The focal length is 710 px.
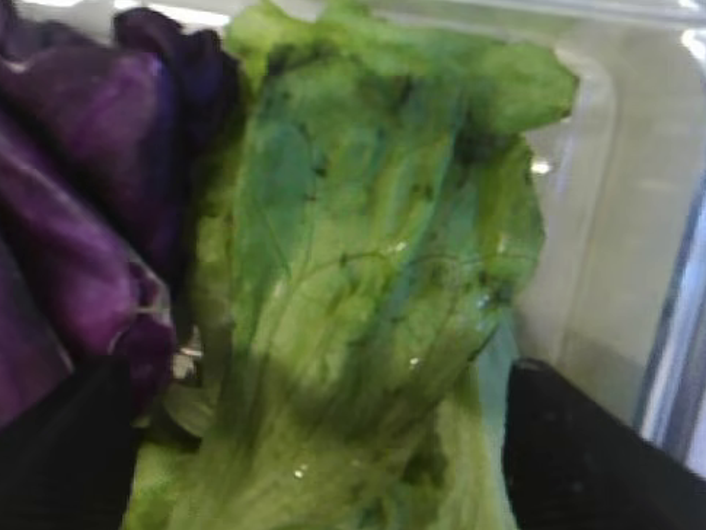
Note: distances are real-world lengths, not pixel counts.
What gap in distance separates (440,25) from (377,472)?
80 mm

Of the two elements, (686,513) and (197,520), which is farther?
(197,520)

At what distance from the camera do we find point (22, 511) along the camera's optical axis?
0.08 m

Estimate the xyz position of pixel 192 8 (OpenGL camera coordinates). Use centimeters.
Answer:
(-3.1, 5.0, -13.5)

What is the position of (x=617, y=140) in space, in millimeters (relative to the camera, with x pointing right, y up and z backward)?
(52, 25, -142)

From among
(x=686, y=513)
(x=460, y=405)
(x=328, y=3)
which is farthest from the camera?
(x=460, y=405)

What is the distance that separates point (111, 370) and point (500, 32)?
89 millimetres

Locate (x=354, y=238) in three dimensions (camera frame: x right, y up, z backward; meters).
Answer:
(0.000, 0.005, -0.126)

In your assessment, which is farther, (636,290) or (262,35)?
(636,290)

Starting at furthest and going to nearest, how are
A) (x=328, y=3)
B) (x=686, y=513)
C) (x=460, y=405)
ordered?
(x=460, y=405)
(x=328, y=3)
(x=686, y=513)

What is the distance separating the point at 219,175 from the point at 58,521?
0.07 metres

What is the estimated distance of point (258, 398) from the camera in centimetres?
12.9

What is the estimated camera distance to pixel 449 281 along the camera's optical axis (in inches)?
5.18

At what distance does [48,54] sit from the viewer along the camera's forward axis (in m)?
0.12

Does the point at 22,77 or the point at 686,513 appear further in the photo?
the point at 22,77

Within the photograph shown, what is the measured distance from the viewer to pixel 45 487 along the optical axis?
0.09 meters

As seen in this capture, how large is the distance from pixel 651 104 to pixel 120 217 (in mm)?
104

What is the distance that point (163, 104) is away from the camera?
119mm

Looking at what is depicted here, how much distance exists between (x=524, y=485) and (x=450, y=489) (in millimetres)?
32

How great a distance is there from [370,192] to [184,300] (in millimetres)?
44

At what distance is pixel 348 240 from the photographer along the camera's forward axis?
127 millimetres

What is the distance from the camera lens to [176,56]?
0.12 meters

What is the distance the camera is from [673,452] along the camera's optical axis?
160 mm
